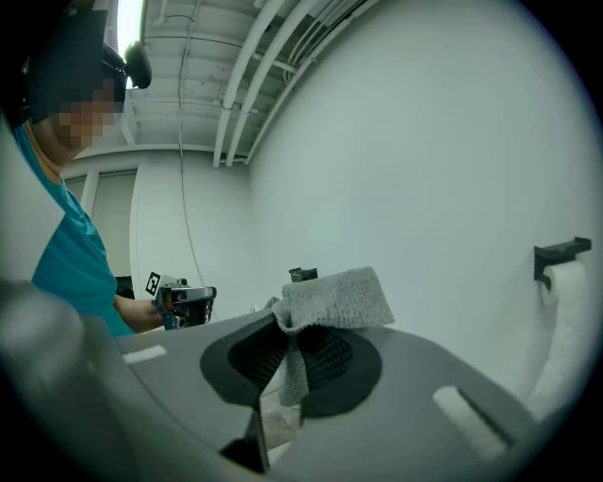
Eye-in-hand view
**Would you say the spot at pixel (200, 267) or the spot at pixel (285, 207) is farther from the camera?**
The spot at pixel (200, 267).

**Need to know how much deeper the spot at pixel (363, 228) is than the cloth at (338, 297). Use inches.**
19.9 inches.

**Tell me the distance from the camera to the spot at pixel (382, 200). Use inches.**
20.0 inches.

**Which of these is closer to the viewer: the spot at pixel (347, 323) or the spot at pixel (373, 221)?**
The spot at pixel (347, 323).

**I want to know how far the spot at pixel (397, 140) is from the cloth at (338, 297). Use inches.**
24.8 inches.

